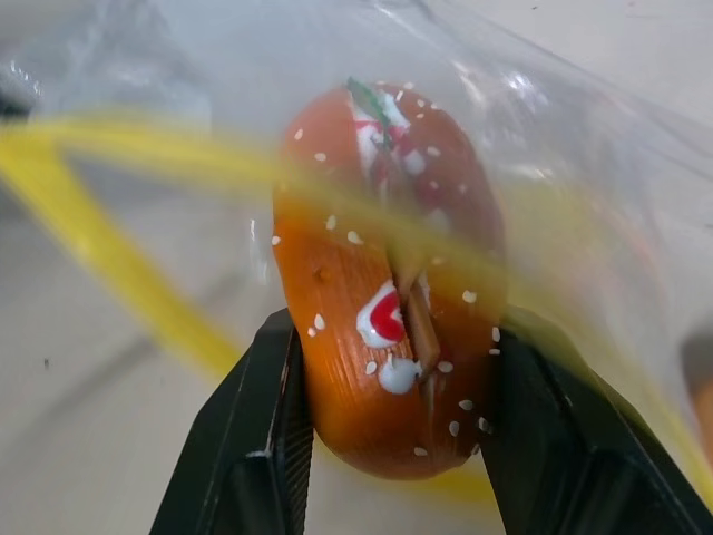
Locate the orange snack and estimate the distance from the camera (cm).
384,279, 6.7 centimeters
